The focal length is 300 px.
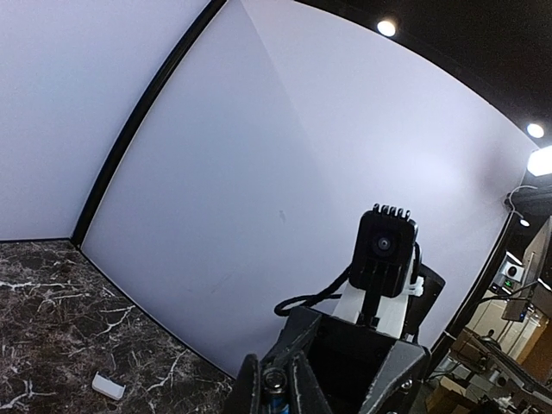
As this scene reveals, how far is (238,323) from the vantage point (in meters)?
0.71

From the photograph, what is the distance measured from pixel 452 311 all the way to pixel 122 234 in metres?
0.92

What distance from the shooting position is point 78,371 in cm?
38.0

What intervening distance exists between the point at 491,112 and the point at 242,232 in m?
0.72

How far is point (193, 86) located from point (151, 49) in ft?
0.55

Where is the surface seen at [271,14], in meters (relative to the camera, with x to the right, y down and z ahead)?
(0.008, -0.561, 0.732)

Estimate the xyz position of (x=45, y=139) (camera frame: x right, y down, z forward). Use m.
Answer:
(-0.526, -0.162, 0.547)

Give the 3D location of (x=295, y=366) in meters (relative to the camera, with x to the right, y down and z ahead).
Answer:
(0.008, 0.048, 0.080)

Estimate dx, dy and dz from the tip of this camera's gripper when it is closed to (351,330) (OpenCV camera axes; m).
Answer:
(0.049, 0.022, 0.077)

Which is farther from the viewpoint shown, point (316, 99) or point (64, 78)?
point (316, 99)

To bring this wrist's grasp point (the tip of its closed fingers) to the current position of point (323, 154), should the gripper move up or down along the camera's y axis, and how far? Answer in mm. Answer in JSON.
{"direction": "up", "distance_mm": 180}

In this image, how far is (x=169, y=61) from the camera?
0.77m

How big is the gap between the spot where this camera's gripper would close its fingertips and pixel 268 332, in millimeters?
651

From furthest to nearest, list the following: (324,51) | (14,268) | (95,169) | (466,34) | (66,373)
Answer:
(466,34) → (95,169) → (324,51) → (14,268) → (66,373)

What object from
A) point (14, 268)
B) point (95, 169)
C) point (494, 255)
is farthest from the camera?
point (95, 169)

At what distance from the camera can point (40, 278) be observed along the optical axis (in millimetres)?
513

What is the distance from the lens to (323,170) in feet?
2.24

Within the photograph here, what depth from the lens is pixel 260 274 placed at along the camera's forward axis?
27.74 inches

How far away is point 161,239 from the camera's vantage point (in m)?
0.77

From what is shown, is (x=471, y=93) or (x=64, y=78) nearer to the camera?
(x=64, y=78)

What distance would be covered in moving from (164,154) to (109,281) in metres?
0.38

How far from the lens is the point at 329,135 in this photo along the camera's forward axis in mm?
683

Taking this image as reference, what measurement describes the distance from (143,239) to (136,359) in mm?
360

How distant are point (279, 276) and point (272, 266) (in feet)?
0.10

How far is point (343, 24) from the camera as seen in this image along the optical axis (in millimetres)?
683

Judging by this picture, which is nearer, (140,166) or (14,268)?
(14,268)

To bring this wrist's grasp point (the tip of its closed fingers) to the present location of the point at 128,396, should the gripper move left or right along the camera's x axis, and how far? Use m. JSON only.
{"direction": "left", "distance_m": 0.246}
